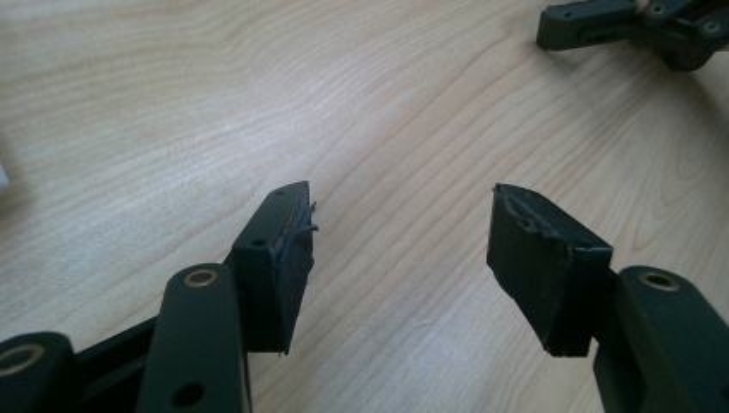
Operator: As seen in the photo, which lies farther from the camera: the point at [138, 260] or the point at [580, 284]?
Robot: the point at [138, 260]
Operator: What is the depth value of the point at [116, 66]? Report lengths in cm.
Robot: 11.1 cm
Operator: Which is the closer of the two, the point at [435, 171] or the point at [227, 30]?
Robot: the point at [227, 30]
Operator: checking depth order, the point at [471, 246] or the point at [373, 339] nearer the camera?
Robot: the point at [373, 339]
